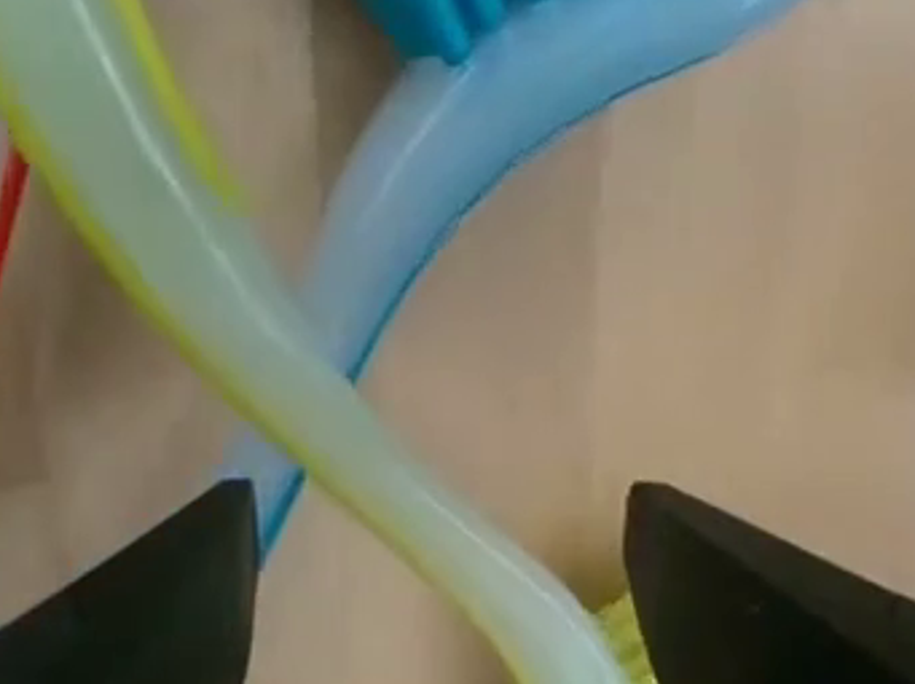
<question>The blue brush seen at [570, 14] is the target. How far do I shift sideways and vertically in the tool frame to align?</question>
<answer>Right 0.7 in and up 2.4 in.</answer>
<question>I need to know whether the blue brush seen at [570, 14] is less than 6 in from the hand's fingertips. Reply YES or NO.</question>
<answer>YES.</answer>
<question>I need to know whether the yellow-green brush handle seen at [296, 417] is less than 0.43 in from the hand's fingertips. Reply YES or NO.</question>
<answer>NO.</answer>
